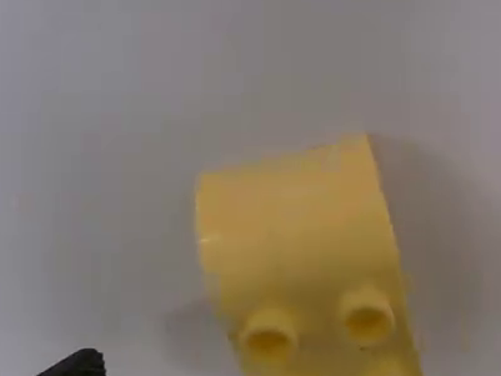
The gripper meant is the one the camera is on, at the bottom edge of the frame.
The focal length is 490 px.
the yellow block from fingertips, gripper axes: 0 centimetres left, 3 centimetres up and 0 centimetres back
